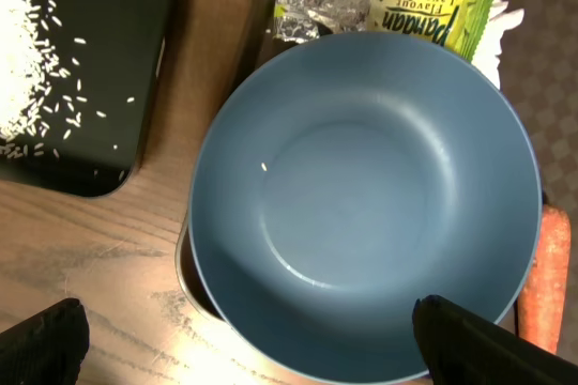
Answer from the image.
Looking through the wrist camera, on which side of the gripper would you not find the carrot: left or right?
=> left
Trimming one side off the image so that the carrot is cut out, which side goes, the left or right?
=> right
